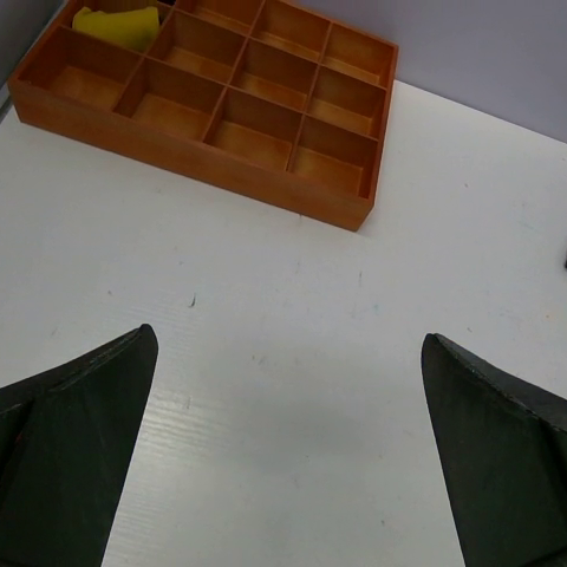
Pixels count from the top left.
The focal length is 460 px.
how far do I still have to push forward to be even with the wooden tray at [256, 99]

around 14.5 inches

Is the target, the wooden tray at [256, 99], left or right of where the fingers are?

left

